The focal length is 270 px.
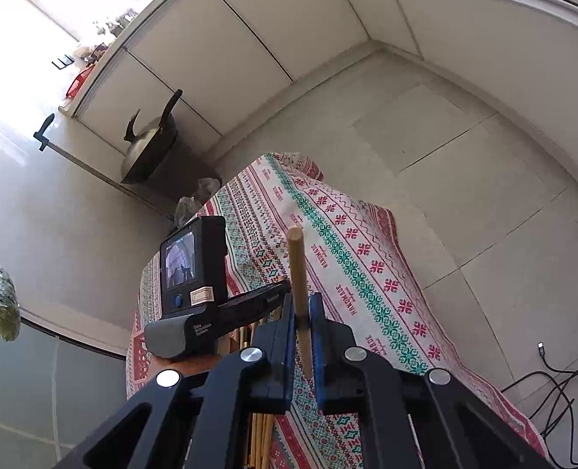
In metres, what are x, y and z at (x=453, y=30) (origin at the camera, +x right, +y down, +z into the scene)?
(0.378, -0.487, 0.401)

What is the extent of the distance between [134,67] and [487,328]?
1.366 metres

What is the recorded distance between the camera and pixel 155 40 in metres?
0.739

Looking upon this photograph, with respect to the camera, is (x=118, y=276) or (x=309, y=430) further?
(x=118, y=276)

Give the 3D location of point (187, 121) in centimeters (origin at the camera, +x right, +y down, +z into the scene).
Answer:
(-45.0, -49.8, 105.0)

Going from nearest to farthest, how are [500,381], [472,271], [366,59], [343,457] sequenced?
[343,457], [500,381], [472,271], [366,59]

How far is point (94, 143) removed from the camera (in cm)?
92.1

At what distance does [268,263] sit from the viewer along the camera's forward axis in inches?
14.89

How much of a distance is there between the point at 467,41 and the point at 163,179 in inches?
41.76

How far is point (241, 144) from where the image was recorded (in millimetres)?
1208

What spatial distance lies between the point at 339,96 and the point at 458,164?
0.598 metres

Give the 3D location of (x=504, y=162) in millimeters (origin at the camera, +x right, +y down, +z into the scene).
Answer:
(501, -171, 462)

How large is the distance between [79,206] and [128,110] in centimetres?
47.0

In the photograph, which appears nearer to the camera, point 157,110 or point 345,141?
point 345,141

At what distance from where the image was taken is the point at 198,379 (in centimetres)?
7.3

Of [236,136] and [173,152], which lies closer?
[173,152]

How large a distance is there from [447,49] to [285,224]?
646 millimetres

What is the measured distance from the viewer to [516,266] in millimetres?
371

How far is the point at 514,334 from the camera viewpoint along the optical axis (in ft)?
1.062

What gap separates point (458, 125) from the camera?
22.94 inches

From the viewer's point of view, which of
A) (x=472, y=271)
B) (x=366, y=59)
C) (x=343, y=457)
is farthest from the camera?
(x=366, y=59)

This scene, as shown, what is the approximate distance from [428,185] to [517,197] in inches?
8.72

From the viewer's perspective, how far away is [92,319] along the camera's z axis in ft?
1.706
